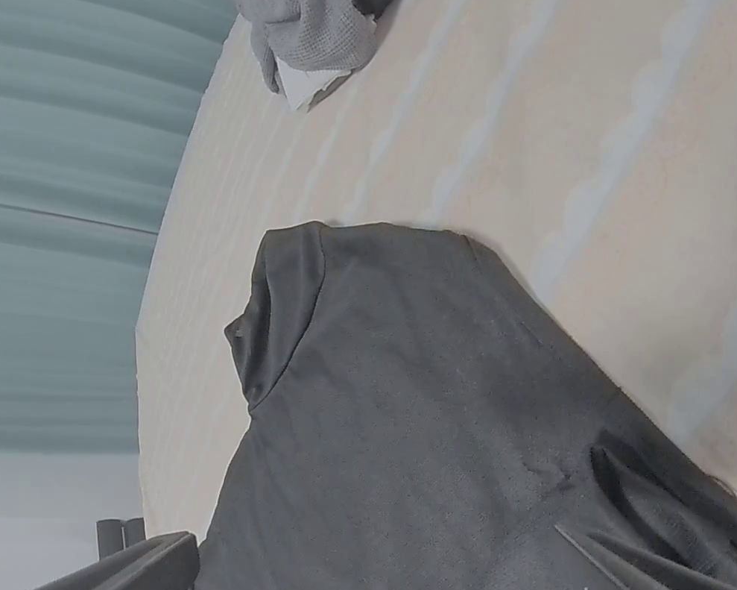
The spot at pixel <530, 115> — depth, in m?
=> The estimated depth of the spot at pixel <530, 115> from the camera is 0.170 m.
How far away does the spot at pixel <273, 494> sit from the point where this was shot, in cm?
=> From where the picture was taken, the spot at pixel <273, 494> is about 28.7 cm away.
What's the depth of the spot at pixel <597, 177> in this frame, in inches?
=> Measured from the camera, the spot at pixel <597, 177> is 5.6 in away.
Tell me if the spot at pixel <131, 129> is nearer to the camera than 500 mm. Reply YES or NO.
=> NO
